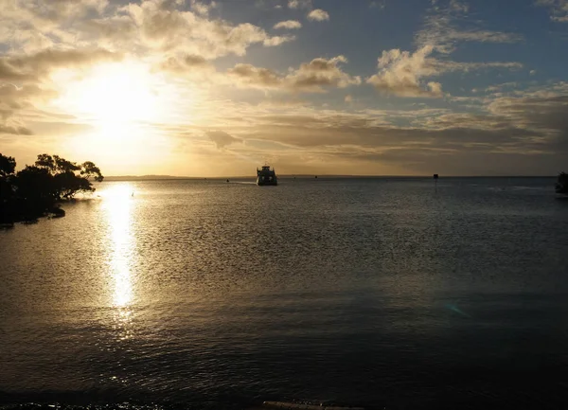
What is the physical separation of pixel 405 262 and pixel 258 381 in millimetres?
24866

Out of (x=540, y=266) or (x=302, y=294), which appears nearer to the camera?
(x=302, y=294)

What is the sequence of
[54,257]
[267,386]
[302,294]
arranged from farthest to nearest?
[54,257], [302,294], [267,386]

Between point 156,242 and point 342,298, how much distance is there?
32346 millimetres

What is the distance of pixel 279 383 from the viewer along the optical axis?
1548 centimetres

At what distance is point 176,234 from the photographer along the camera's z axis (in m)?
61.1

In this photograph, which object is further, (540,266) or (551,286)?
(540,266)

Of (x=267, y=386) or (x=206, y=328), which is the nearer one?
(x=267, y=386)

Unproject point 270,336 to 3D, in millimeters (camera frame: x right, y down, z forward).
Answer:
(-597, 5722, 20094)

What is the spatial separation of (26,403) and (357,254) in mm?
32061

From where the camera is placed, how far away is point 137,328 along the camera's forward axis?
21.5 metres

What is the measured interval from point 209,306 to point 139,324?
13.9ft

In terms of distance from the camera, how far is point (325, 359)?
57.2 feet

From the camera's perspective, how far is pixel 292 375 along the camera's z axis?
1602 centimetres

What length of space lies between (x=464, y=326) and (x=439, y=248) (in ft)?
83.2

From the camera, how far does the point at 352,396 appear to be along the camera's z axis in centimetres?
1454

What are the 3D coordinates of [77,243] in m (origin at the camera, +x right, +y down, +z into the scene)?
(-23.54, 4.42, 52.59)

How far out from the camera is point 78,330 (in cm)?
2105

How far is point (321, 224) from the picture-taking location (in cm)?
7031

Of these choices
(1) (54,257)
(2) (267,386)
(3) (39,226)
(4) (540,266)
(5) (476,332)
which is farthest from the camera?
(3) (39,226)

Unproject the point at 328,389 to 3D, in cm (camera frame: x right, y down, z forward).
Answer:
(143, 599, 1498)

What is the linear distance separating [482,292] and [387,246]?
19.2 meters

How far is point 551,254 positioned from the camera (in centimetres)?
4169
